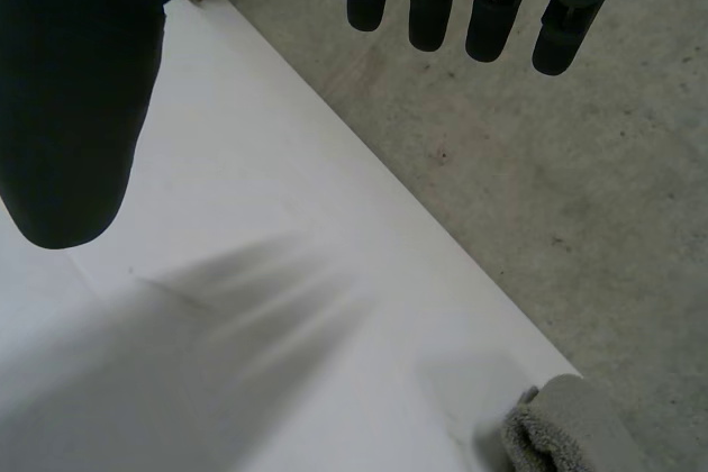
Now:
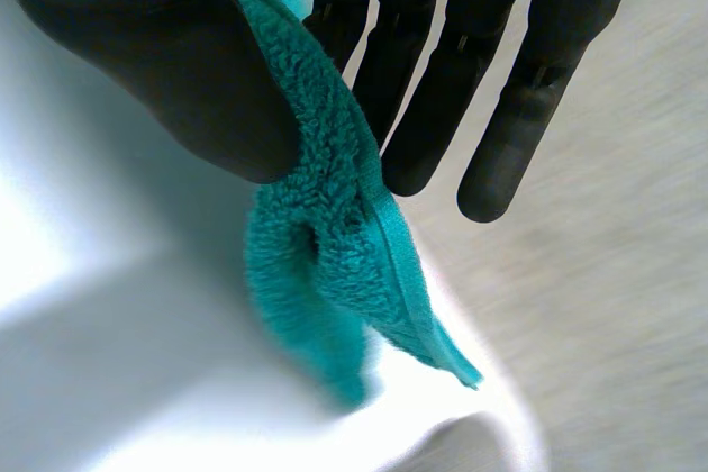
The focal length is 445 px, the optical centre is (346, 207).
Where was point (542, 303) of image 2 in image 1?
[597, 273]
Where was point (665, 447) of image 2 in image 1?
out of view
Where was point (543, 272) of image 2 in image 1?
[592, 241]
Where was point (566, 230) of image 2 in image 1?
[608, 195]
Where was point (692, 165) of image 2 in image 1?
out of view
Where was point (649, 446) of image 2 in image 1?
out of view
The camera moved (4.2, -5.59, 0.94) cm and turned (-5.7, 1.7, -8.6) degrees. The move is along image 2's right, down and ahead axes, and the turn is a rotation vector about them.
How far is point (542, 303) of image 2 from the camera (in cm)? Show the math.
Match in image 1: (597, 273)
Lens distortion: small
Corrected for the turn = (597, 273) rotated by (5.7, -1.7, 8.6) degrees = (568, 262)
Parallax in y = 262 - 303 = -41 px
Pixels from centre = 262 - 207 = 55 px
Depth = (focal length * move down - pixels from centre * move ahead) / parallax = (445 * (-5.59) - 55 * 0.94) / (-41) = (-2487.55 - 51.7) / (-41) = -2539.25 / (-41) = 61.9 cm
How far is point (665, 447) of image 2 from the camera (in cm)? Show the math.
Match in image 1: out of view, so can't triangulate
Depth by eye ≈ 58.1 cm
